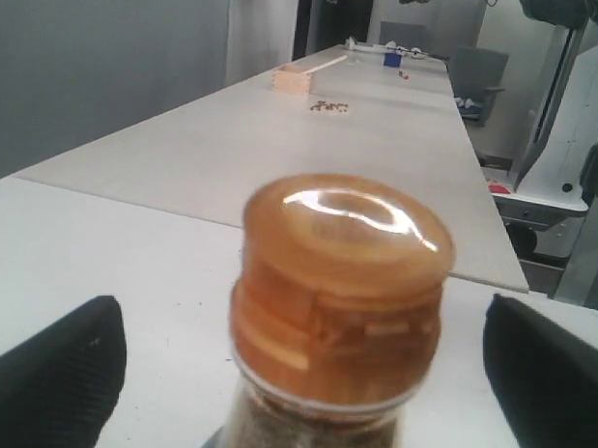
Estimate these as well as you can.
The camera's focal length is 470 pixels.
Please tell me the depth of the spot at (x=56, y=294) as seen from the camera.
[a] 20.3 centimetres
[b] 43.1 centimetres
[b]
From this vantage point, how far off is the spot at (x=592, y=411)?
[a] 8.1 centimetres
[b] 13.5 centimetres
[a]
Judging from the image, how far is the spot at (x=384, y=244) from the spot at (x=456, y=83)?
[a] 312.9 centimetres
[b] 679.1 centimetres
[a]
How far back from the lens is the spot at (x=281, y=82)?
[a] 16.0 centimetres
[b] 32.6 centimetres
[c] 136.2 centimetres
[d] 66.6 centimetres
[c]
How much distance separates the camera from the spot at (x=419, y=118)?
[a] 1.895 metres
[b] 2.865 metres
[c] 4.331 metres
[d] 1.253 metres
[d]
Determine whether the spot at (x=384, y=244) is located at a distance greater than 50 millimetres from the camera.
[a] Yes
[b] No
[a]
